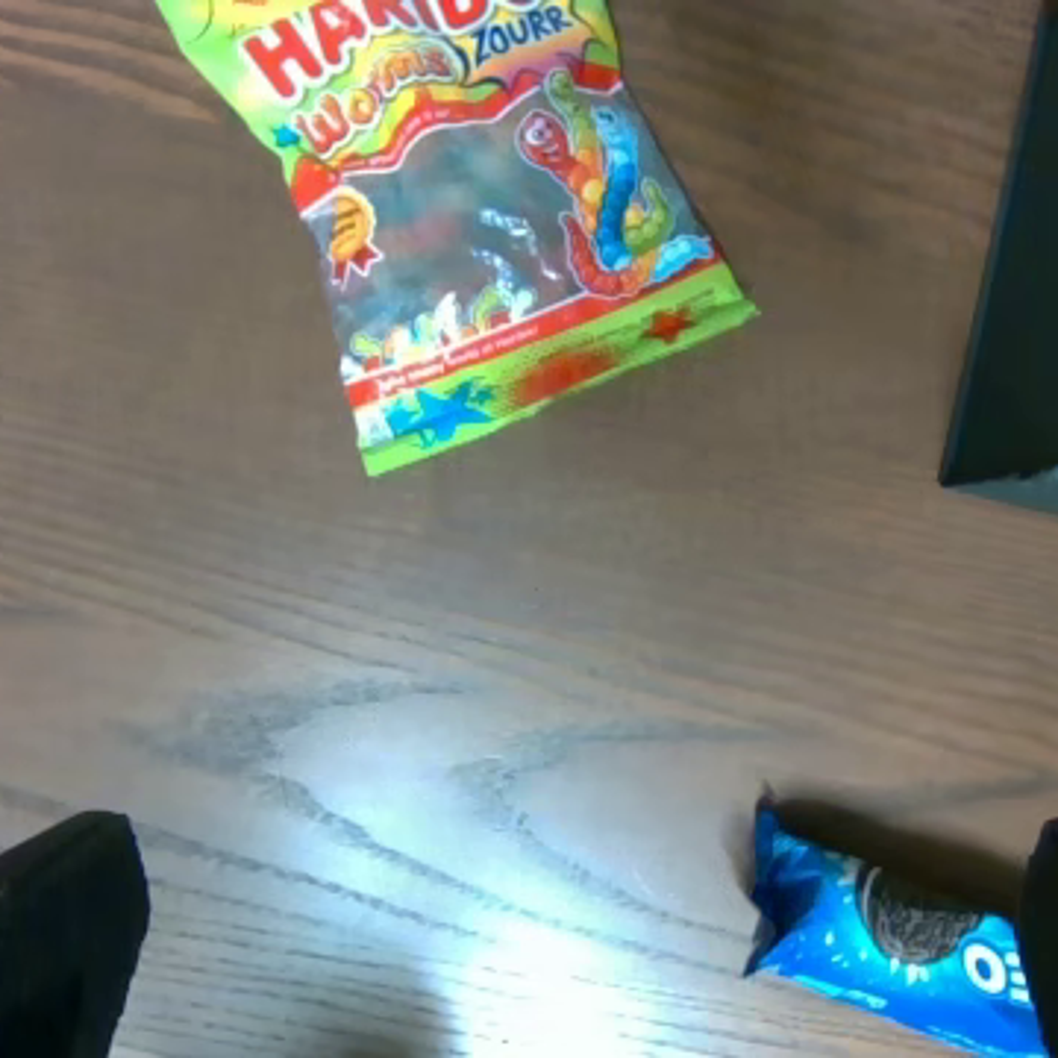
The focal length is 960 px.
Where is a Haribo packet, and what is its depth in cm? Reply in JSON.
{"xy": [524, 274], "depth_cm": 30.9}
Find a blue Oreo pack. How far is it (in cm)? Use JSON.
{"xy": [897, 953], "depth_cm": 30.1}
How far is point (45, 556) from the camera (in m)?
0.333
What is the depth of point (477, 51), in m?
0.312
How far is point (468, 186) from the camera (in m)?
0.308
